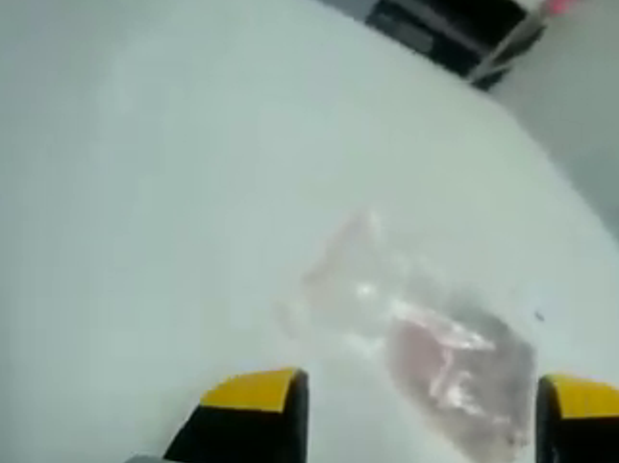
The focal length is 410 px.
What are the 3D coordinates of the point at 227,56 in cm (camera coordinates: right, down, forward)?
(-6.1, -11.5, 25.5)

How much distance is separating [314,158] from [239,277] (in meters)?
0.107

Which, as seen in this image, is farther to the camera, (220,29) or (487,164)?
(487,164)

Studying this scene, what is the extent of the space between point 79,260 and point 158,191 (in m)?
0.048

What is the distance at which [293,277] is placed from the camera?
0.168 m

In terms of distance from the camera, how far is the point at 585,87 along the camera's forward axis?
1931 mm

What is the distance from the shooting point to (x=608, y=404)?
2.87 inches

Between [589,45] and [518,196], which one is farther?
[589,45]

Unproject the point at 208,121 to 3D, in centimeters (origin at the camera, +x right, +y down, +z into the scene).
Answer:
(-5.4, -5.4, 20.1)

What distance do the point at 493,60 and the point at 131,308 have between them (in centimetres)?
260.3

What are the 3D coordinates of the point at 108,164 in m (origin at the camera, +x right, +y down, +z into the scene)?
(-0.082, -0.024, 0.148)

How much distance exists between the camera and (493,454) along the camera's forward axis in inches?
5.91

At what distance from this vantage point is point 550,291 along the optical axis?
0.304m

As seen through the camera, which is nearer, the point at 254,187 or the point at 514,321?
the point at 254,187

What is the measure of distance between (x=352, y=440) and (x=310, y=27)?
1.311 feet

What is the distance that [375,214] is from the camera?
9.20 inches

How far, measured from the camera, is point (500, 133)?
599 millimetres

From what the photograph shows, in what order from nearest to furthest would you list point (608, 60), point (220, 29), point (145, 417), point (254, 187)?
point (145, 417)
point (254, 187)
point (220, 29)
point (608, 60)

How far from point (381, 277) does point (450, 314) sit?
0.047 m

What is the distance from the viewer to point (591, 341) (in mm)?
282

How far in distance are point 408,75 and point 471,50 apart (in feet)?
6.809

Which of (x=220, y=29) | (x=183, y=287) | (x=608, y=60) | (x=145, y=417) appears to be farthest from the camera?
(x=608, y=60)

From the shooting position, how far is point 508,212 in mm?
366
